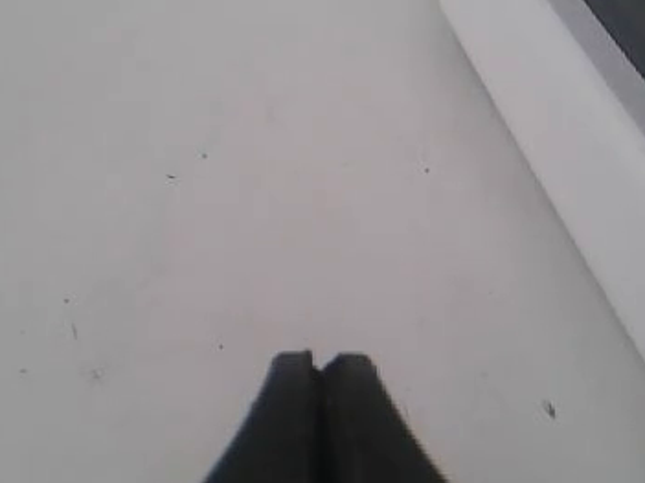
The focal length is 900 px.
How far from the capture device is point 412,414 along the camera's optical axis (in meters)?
0.247

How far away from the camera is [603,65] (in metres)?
0.248

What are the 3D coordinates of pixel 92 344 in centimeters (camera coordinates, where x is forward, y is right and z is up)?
(25.6, -6.5, -2.9)

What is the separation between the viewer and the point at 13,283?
27.0 centimetres

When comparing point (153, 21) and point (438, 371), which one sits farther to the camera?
point (153, 21)

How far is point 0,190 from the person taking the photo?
296 millimetres

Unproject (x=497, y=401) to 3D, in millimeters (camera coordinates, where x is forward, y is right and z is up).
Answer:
(252, 48, -43)

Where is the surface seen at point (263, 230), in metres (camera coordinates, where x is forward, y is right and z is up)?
(0.290, -0.019, 0.004)

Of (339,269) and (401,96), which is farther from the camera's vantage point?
(401,96)

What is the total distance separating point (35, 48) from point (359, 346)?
0.607 feet

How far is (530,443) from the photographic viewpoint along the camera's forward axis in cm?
24.4

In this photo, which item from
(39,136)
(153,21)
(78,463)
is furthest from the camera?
(153,21)

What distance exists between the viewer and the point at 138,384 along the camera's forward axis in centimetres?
24.8

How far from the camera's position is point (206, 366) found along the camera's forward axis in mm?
253

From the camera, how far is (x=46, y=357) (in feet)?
0.829

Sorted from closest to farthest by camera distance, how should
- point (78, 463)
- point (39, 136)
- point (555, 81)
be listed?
1. point (78, 463)
2. point (555, 81)
3. point (39, 136)

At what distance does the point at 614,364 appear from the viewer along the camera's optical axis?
263 mm

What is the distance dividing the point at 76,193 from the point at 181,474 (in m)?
0.109

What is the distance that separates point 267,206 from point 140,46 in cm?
10.3

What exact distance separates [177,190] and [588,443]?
0.488ft

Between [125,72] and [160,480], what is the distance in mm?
172

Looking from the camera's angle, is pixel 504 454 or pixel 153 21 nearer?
pixel 504 454

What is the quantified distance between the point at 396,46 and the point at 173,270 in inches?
5.73
